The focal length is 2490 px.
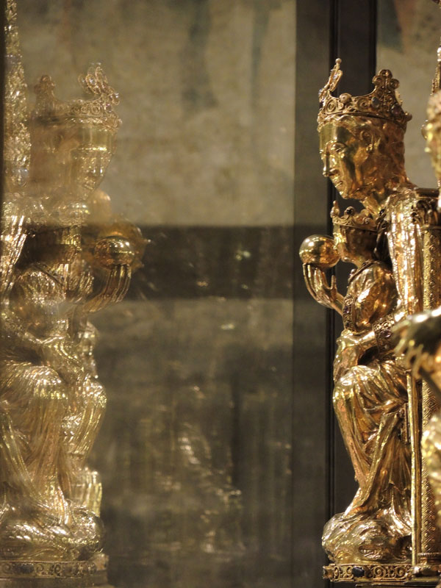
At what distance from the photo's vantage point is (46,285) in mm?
7613

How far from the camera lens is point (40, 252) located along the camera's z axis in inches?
305

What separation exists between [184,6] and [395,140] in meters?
2.37

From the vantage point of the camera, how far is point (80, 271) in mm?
7906

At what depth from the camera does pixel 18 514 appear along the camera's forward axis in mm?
7281

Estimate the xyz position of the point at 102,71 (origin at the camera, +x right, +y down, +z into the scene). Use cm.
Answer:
(-40, -75, 840)

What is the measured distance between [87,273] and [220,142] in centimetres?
132

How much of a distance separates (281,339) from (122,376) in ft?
1.96

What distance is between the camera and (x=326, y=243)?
7.20 m

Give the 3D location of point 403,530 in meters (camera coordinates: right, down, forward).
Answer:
(0.49, 0.63, 6.61)

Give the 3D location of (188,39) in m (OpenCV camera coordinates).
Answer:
(-0.12, -0.93, 9.11)

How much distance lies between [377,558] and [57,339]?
153 centimetres

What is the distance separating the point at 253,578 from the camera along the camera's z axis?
8641mm

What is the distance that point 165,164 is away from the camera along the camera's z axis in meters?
9.06

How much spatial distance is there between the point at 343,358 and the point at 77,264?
1.28 metres

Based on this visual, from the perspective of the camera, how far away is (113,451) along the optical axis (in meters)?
8.75

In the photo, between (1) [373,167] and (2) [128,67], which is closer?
(1) [373,167]

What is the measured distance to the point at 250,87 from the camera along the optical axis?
30.0 ft

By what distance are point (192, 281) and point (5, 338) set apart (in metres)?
1.63

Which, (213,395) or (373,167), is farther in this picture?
(213,395)
